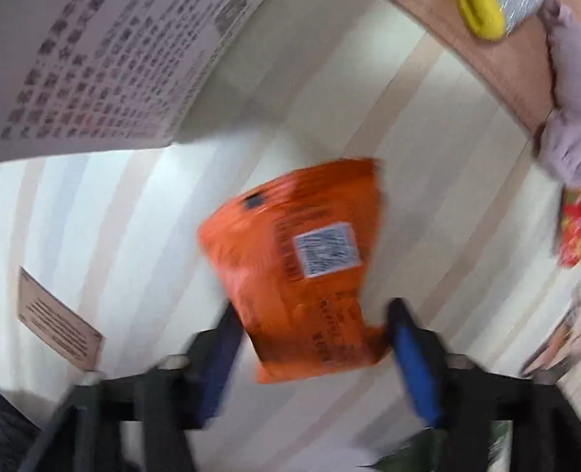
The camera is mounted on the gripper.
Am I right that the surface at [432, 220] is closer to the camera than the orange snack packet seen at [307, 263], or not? Nope
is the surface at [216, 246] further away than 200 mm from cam Nope
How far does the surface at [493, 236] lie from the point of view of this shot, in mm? 138 mm
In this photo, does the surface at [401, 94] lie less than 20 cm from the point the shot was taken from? Yep
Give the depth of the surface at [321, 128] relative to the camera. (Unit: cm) 11.7 cm
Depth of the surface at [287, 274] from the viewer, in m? 0.087 m
